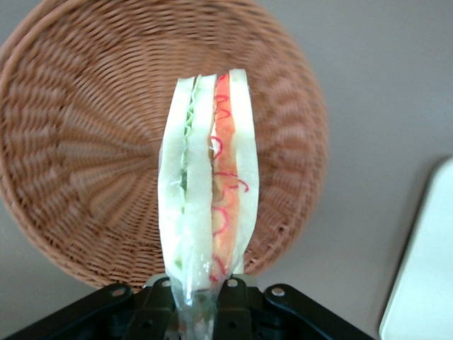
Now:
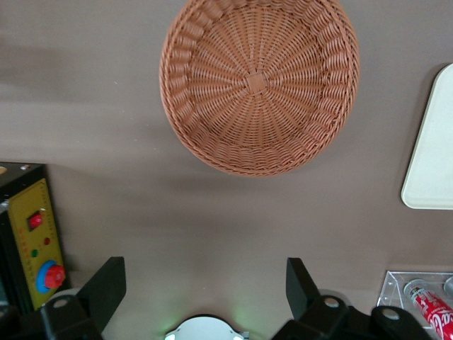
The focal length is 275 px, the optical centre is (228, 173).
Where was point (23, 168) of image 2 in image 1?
out of view
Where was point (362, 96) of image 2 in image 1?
[330, 187]
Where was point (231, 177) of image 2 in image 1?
hidden
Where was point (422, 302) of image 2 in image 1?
out of view
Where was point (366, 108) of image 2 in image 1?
[335, 204]
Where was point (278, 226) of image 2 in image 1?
out of view
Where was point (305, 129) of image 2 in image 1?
hidden
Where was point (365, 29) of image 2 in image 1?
[339, 93]
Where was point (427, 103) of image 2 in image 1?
[419, 206]
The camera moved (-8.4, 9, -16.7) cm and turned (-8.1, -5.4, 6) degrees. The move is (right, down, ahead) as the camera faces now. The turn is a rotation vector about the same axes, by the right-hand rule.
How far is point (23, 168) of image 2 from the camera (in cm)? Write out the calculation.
In image 1: out of view, so can't triangulate
Depth by eye ≈ 47.8 cm
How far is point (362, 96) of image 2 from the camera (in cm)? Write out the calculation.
In image 1: (330, 187)
Lens distortion: small
With the camera's turn undone = (330, 187) rotated by (8.1, 5.4, -6) degrees = (360, 135)
Parallax in y = 135 − 96 = 39 px
Pixels from centre = 135 − 173 = -38 px
Depth = (focal length × move down − pixels from centre × move ahead) ÷ parallax = (275 × 9 − (-38) × (-16.7)) ÷ 39 = (2475 − 634.6) ÷ 39 = 1840.4 ÷ 39 = 47.2 cm
